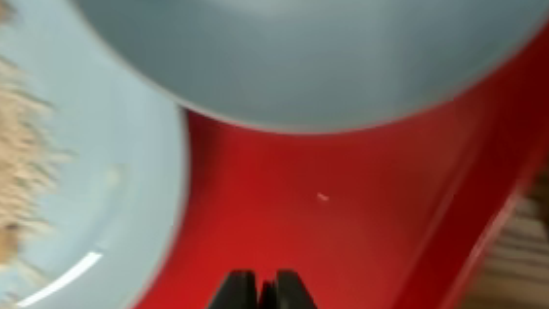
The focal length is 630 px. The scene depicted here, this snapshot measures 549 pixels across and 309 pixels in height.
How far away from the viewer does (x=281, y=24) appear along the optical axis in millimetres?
178

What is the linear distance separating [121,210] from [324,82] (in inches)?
2.92

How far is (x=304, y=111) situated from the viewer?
0.571 feet

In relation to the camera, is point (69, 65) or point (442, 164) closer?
point (69, 65)

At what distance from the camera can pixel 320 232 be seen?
0.228 m

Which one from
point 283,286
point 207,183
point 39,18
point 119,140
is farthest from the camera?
point 207,183

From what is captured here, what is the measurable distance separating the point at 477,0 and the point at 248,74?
0.069 meters

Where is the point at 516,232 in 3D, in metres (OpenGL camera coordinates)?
(0.095, -0.030, -0.253)

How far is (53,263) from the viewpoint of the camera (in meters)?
0.208

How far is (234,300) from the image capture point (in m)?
0.083

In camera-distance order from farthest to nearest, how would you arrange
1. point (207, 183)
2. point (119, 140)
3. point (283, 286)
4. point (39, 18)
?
1. point (207, 183)
2. point (119, 140)
3. point (39, 18)
4. point (283, 286)

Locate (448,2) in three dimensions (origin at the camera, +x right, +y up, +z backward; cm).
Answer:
(5.1, 4.4, -18.1)

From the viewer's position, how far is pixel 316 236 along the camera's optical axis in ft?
0.750

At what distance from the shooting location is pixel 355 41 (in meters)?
0.185

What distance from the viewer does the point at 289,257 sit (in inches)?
9.14

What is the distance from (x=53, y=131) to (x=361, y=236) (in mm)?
113

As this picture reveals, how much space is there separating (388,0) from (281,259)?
101 mm

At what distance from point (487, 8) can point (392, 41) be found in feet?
0.093

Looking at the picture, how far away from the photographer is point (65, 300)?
0.697 feet

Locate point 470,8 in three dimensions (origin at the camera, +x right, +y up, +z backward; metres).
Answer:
(0.056, 0.042, -0.178)

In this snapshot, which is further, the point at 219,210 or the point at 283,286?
the point at 219,210

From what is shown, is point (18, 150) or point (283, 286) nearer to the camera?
point (283, 286)
